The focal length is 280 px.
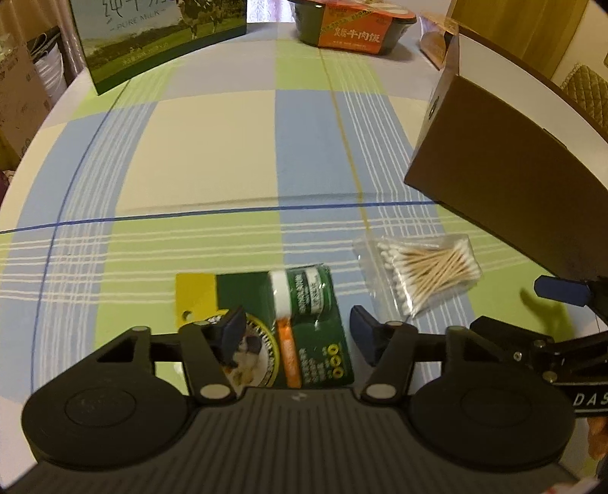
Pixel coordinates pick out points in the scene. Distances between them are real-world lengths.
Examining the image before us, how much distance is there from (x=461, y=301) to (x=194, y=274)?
0.20 meters

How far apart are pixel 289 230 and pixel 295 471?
0.19m

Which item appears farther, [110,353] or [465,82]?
[465,82]

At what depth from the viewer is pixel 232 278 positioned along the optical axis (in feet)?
0.63

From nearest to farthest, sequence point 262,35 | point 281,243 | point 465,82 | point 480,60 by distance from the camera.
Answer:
1. point 465,82
2. point 281,243
3. point 480,60
4. point 262,35

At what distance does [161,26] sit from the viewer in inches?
10.94

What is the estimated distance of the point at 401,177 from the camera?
255mm

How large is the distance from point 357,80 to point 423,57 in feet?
0.73

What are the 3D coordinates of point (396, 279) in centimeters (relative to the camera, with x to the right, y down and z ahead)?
(7.0, 2.7, 19.5)

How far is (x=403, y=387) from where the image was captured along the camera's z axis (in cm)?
6.1

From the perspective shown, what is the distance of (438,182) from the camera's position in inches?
8.91

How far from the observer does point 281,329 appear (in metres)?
0.18

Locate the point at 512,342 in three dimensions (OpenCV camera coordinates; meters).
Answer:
(0.110, 0.052, 0.110)

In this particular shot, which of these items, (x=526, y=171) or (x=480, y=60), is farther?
(x=480, y=60)

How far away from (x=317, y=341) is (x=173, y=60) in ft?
1.41

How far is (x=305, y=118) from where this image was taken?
11.12 inches

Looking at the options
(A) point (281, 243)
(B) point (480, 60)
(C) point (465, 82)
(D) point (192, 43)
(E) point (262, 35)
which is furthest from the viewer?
(E) point (262, 35)

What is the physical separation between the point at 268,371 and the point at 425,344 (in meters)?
0.11

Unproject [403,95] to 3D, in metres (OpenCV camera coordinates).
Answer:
(0.141, -0.201, 0.331)

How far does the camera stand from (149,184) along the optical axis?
0.23 meters

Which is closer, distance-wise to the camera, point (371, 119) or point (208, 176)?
point (208, 176)

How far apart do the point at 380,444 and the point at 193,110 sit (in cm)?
32.9

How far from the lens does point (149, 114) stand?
0.27 m
